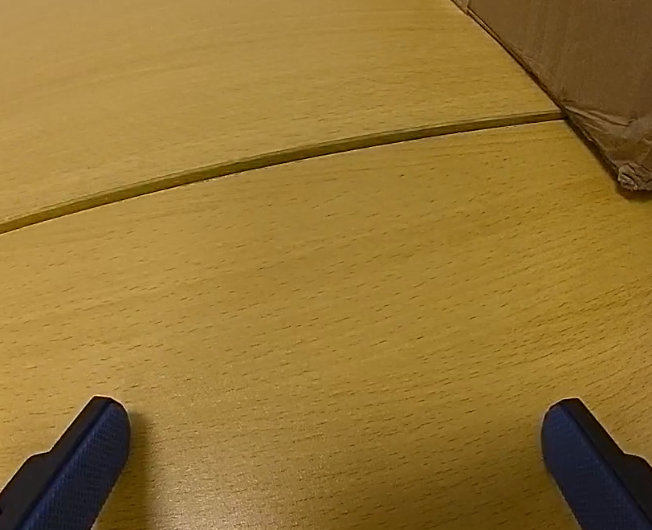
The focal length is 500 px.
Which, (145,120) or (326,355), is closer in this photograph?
(326,355)

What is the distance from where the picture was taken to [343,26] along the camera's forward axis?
22.3 cm

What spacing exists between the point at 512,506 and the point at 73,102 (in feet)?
0.737

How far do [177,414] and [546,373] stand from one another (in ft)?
0.312

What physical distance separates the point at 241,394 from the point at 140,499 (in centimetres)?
3.7

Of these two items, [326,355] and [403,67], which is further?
[403,67]

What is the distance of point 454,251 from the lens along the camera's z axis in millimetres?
143

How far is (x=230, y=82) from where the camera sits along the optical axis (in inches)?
7.69

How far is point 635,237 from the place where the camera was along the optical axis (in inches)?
5.71

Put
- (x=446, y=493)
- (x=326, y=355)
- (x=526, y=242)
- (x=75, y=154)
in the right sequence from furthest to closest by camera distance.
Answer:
(x=75, y=154) → (x=526, y=242) → (x=326, y=355) → (x=446, y=493)

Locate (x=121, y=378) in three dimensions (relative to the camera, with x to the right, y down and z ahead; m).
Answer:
(-0.054, 0.030, 0.120)

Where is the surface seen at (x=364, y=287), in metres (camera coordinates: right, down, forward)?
(0.010, 0.006, 0.136)

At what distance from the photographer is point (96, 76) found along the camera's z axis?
0.672ft

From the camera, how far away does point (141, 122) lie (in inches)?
7.14

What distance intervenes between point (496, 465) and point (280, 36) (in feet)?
0.665

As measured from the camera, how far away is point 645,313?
0.420 feet

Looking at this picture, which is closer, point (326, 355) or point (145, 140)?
point (326, 355)

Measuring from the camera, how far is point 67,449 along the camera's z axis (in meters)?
0.083

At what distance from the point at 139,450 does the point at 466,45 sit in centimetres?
21.6

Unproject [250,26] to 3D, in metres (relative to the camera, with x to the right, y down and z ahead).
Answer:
(-0.038, -0.119, 0.225)

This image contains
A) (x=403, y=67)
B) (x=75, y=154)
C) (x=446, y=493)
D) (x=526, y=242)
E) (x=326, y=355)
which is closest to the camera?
(x=446, y=493)

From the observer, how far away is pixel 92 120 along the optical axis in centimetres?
18.4

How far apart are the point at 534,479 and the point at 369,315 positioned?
0.061 metres
